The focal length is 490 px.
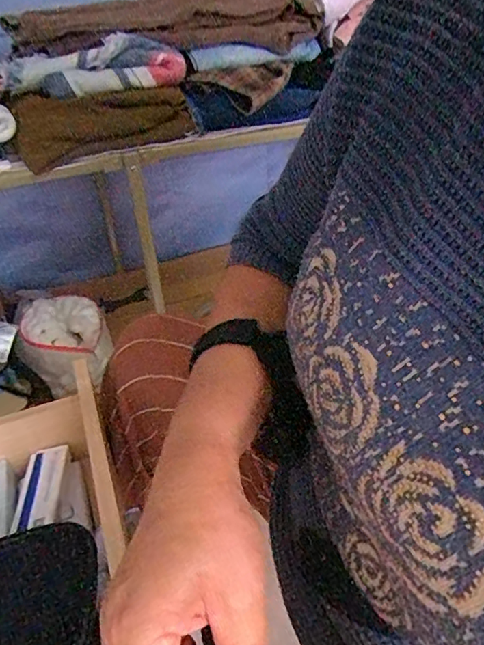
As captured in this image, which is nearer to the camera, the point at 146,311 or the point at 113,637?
the point at 113,637

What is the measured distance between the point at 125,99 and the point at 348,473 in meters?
0.643

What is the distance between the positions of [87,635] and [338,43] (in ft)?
2.919

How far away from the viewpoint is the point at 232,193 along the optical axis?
124.2 cm

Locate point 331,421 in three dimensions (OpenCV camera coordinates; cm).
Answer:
(4.4, 4.9, 24.1)

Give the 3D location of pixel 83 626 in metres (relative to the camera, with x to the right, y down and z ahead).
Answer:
(-0.132, 0.254, 0.419)

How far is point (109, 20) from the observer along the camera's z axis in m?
0.860

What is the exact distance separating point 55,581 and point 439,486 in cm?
38.3

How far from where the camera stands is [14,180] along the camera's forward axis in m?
0.659

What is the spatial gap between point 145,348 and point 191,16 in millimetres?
601

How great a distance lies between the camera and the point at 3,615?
0.431m

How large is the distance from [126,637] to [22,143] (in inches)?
25.22

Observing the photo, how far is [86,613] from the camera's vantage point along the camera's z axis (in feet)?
1.389

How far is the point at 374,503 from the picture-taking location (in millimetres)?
211

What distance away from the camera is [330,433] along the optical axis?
0.242 m

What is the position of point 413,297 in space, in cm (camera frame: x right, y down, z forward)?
(7.4, -1.1, 20.7)

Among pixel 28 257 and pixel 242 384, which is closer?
pixel 242 384

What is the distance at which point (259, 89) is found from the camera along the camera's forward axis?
718 mm

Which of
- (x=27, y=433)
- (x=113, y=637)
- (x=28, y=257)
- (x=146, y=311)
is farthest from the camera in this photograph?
(x=146, y=311)

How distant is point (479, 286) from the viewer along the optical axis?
0.183 meters

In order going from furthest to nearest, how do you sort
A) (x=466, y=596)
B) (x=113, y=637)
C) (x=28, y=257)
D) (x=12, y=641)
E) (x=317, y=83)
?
(x=28, y=257)
(x=317, y=83)
(x=12, y=641)
(x=113, y=637)
(x=466, y=596)

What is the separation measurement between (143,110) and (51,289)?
58.2 centimetres

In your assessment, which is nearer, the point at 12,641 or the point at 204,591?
the point at 204,591
